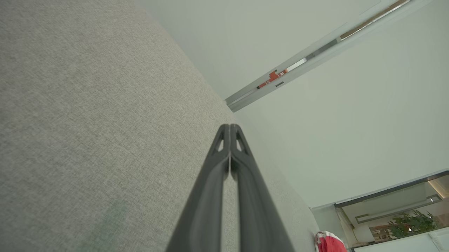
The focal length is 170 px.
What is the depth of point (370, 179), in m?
0.947
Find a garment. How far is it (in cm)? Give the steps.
Position in the image: (330, 242)
Opposite edges: (314, 241), (342, 241)
Span in the image = 342 - 314 = 28 px
Real span ≈ 7.4 cm
Distance from the camera = focal length * real span / span in the image = 170 * 7.4 / 28 = 44.9 cm
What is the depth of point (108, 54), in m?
0.205
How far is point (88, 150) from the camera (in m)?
0.144
